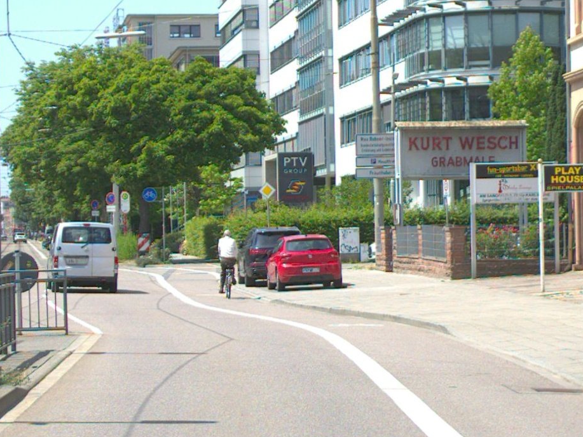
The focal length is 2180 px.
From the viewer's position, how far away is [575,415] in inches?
687

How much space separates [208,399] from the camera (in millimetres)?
18753

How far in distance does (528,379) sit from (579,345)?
200 inches

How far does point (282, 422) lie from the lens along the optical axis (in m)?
16.8

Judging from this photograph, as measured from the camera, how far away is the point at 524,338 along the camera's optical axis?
2914 centimetres

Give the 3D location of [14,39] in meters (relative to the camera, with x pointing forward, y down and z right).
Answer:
(26.13, -2.14, -3.31)

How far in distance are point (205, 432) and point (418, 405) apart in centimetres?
297

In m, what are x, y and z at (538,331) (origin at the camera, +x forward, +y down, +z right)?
(30.51, 1.57, 3.47)

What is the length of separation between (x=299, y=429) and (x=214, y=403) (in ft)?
7.63

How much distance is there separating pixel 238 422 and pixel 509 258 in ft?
126

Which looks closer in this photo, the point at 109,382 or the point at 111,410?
the point at 111,410

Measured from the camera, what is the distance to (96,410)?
17912mm

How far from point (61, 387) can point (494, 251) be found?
35329 mm

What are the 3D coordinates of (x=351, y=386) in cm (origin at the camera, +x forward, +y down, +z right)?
(2057, 158, 56)

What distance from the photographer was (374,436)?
1570cm

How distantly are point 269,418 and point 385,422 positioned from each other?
960 millimetres

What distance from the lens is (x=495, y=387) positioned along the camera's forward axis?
20618 millimetres

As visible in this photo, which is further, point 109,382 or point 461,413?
point 109,382

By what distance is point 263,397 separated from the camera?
1911 centimetres

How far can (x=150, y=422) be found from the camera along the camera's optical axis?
16.7m
